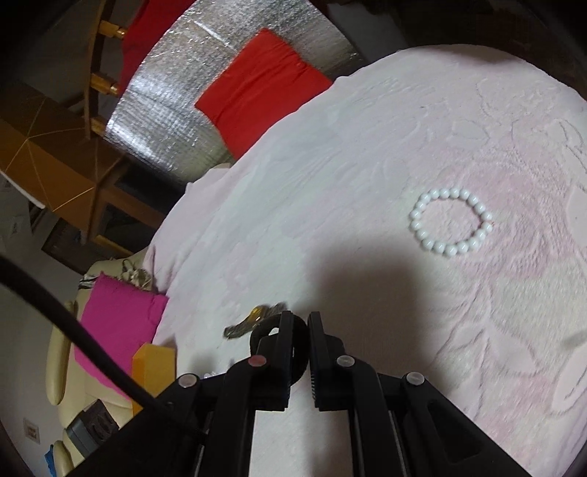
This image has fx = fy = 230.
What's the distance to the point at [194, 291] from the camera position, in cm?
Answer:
41.2
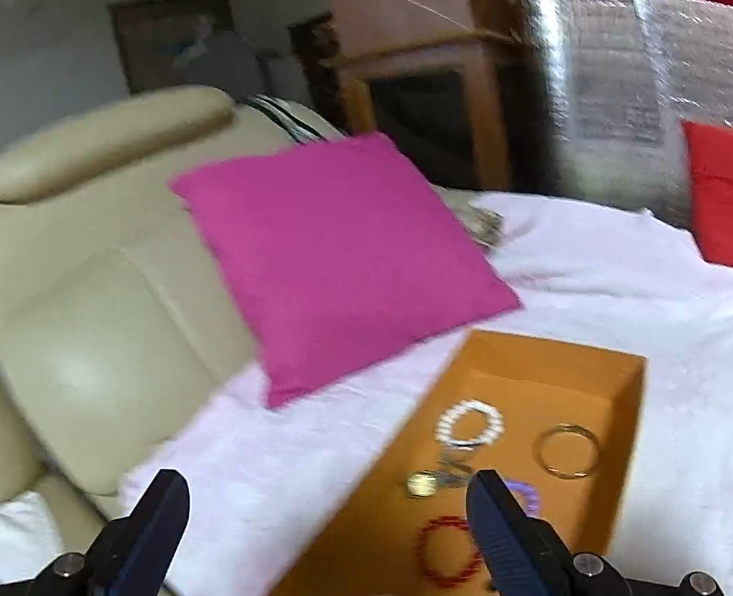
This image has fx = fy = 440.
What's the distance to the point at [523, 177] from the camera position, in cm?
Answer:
108.4
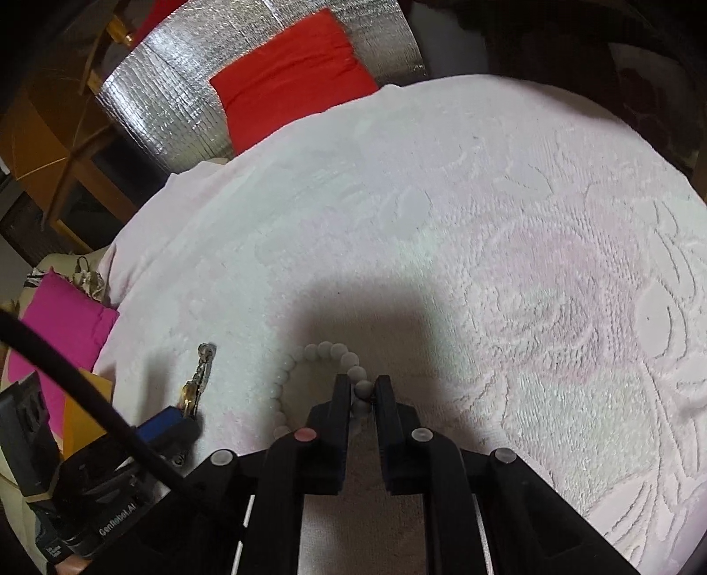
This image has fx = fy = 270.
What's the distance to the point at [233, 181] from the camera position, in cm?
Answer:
42.1
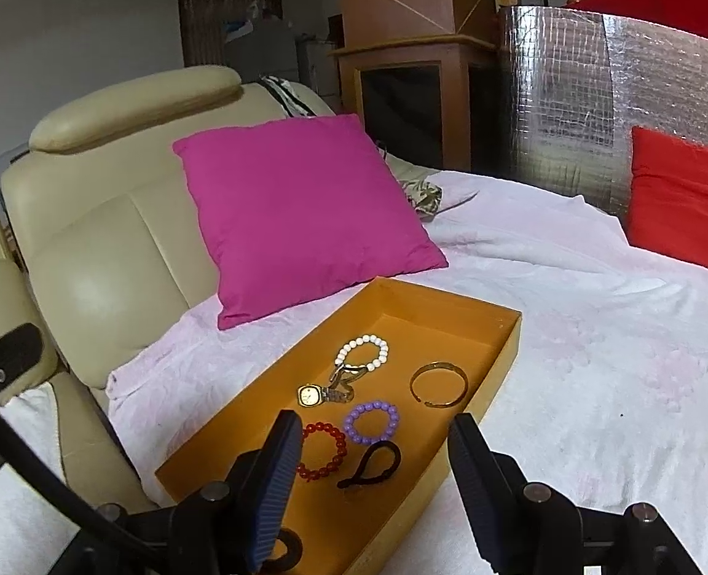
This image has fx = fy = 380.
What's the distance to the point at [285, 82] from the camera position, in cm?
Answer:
98.2
